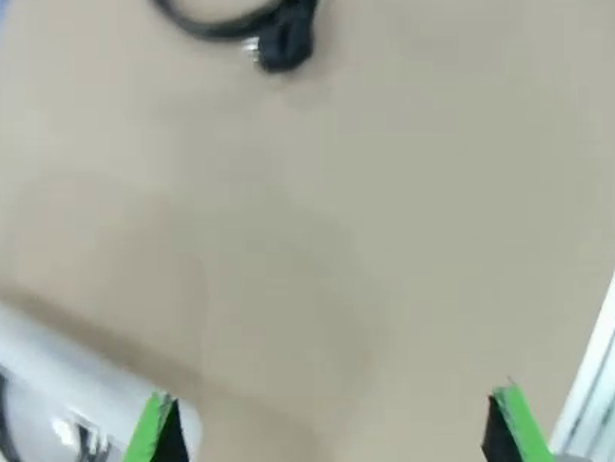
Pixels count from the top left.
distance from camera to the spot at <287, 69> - 15 in
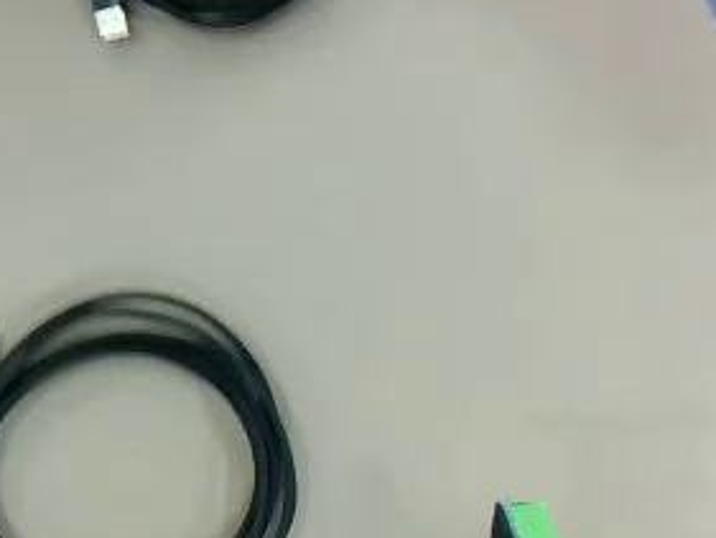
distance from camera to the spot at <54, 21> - 16 in
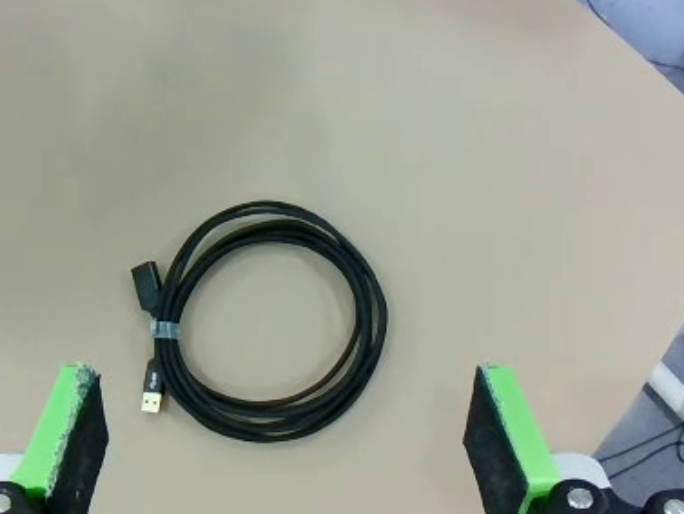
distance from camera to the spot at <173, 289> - 16 in
